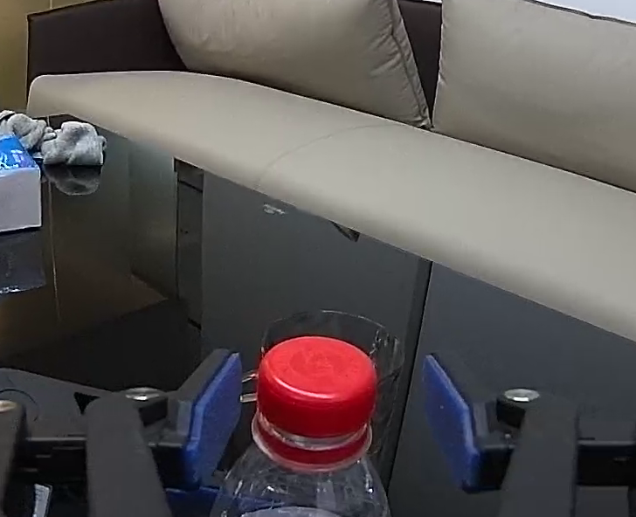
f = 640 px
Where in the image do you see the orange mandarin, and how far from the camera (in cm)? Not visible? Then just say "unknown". unknown
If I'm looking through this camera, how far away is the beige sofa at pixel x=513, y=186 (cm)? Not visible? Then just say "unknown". 110.9 centimetres
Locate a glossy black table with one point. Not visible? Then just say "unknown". x=128, y=291
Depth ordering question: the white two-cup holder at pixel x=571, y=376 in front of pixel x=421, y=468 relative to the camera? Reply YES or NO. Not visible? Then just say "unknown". unknown
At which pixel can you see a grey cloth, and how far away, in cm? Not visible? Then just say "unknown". x=58, y=142, 89.8 centimetres
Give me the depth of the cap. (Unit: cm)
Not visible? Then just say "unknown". 14.0 centimetres
